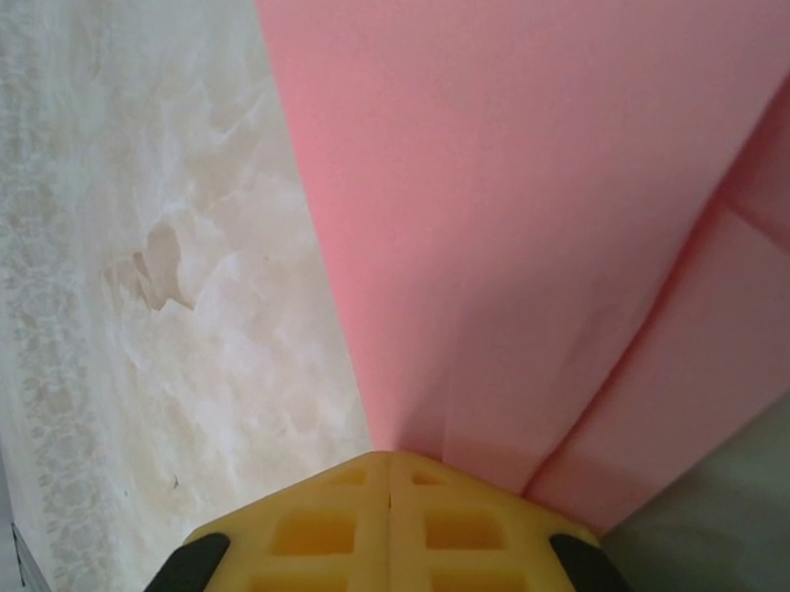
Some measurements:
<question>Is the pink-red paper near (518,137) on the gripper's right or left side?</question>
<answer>right</answer>
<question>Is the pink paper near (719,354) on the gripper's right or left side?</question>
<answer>right</answer>
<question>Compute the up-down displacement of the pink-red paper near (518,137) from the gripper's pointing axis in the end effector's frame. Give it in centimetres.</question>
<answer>6.1 centimetres up</answer>
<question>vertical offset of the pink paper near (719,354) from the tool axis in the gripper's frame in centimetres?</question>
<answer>4.2 centimetres up</answer>
